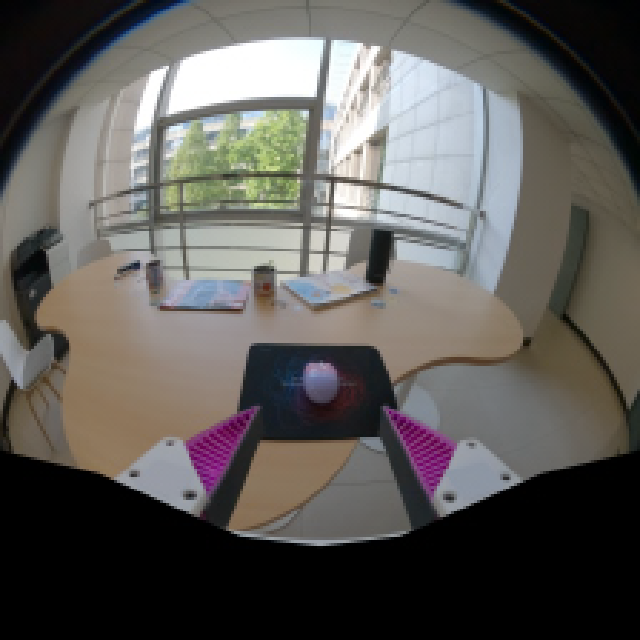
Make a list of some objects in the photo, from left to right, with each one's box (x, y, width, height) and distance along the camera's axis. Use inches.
1. metal can: [146, 260, 17, 34], 28.5 in
2. magazine: [160, 280, 91, 31], 28.3 in
3. black mouse pad: [237, 343, 160, 97], 19.6 in
4. metal can: [254, 266, 23, 31], 28.2 in
5. magazine: [283, 271, 94, 38], 33.2 in
6. pink computer mouse: [303, 363, 37, 40], 16.7 in
7. white chair: [343, 226, 54, 43], 61.8 in
8. black cylindrical speaker: [366, 229, 28, 54], 33.7 in

